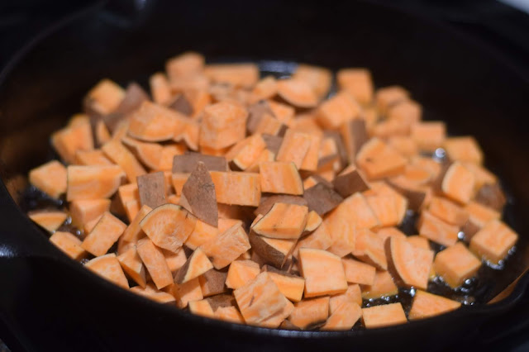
Question: What's the grasp width for the sweet potato cube located at <263, 302>?
Answer: Approximately 0.020m.

